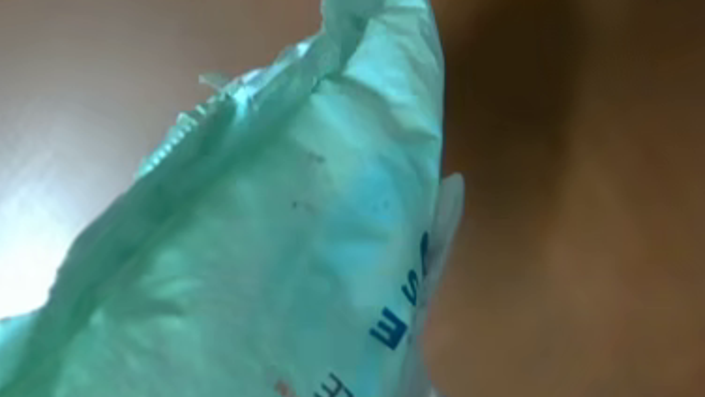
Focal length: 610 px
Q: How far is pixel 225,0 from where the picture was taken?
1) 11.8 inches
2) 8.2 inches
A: 2)
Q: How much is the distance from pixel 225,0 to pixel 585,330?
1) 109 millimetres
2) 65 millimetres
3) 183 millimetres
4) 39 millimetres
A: 3)
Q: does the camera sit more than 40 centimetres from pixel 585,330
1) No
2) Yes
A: 1)
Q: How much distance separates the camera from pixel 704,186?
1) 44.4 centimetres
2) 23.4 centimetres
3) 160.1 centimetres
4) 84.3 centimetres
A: 2)
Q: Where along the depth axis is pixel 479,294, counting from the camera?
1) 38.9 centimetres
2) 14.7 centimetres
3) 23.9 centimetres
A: 3)
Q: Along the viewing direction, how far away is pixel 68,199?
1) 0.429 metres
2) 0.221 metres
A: 2)
